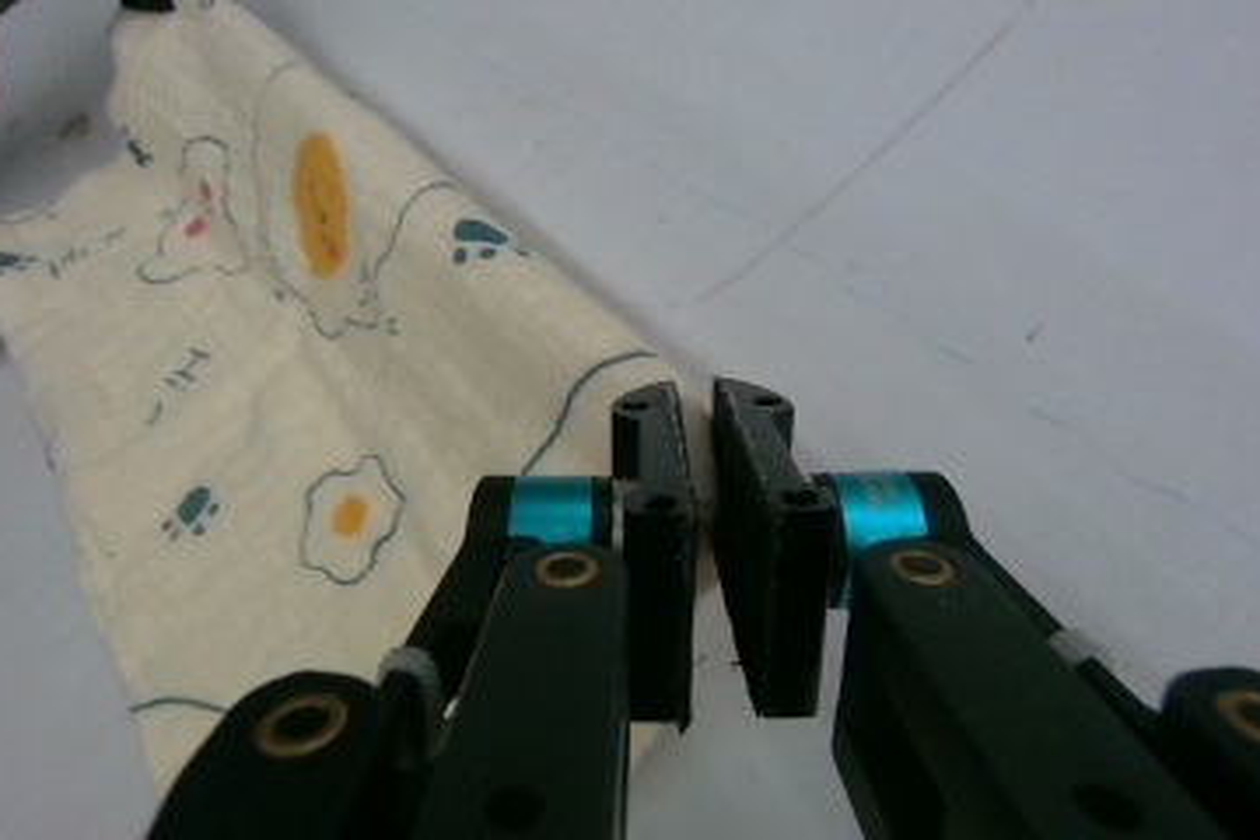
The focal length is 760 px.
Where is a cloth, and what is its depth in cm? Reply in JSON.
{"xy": [302, 348], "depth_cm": 20.9}
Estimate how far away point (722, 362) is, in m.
0.161
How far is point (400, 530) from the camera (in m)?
0.169
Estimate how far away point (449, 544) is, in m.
0.162
